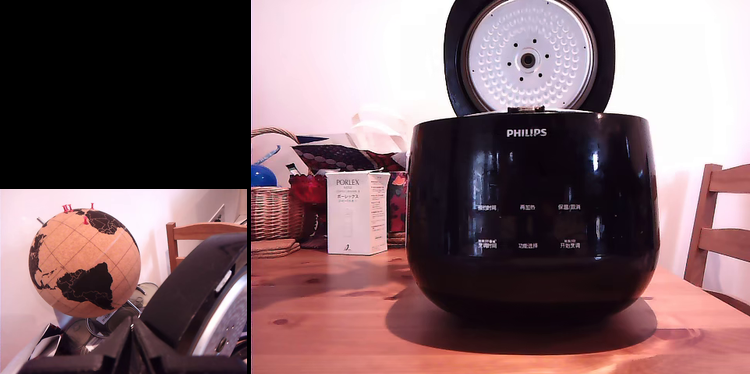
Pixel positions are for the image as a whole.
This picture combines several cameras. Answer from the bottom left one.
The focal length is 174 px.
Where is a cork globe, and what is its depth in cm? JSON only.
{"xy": [83, 262], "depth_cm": 30.2}
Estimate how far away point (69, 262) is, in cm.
30.0
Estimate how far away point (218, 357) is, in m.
0.056
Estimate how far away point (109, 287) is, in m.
0.333
